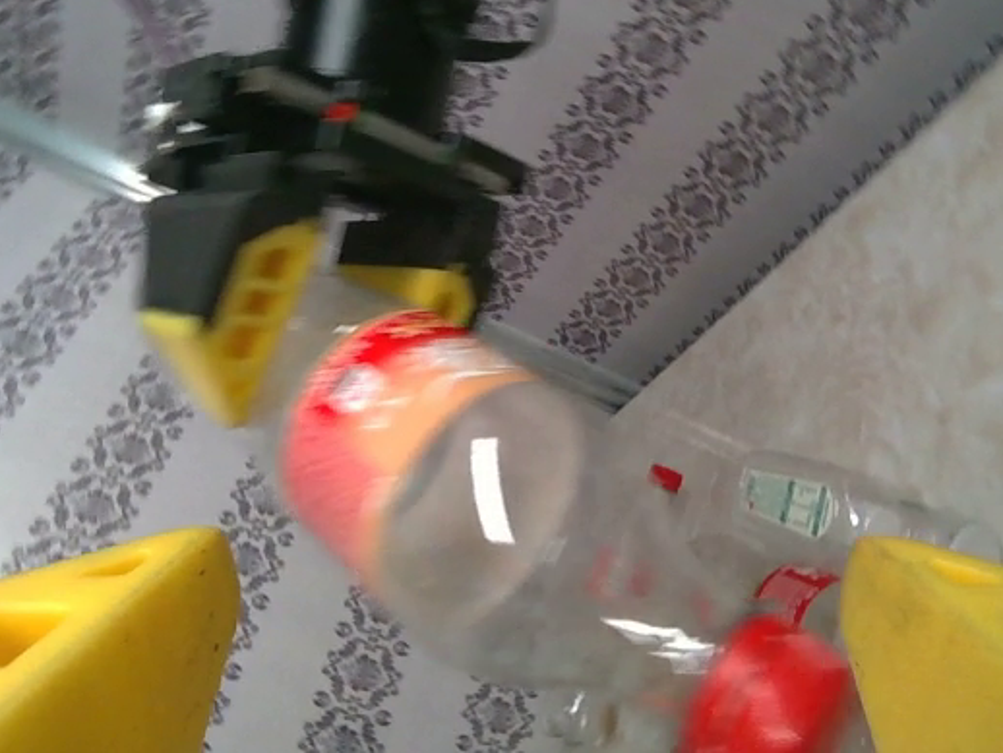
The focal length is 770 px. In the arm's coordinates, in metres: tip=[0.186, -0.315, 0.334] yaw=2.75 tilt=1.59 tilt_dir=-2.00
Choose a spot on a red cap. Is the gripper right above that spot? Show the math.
Red cap: at (763, 697)
Spot straight below the gripper: right of the picture
Gap right in the picture ~ -0.014 m
Gap up in the picture ~ 0.010 m
Picture right, in the arm's axes = (cos(yaw), sin(yaw)) = (cos(2.75), sin(2.75)) = (-0.924, 0.382)
Picture up, in the arm's axes = (-sin(yaw), cos(yaw)) = (-0.382, -0.924)
Move = gap right * picture right + gap up * picture up = -0.014 * (-0.924, 0.382) + 0.010 * (-0.382, -0.924) = (0.009, -0.015) m
Target = tip + move = (0.186, -0.315) + (0.009, -0.015) = (0.195, -0.330) m
Length of the move = sqrt(0.009**2 + (-0.015)**2) = 0.017 m
Lined up (within 0.02 m)? 0.017 < 0.02, so yes
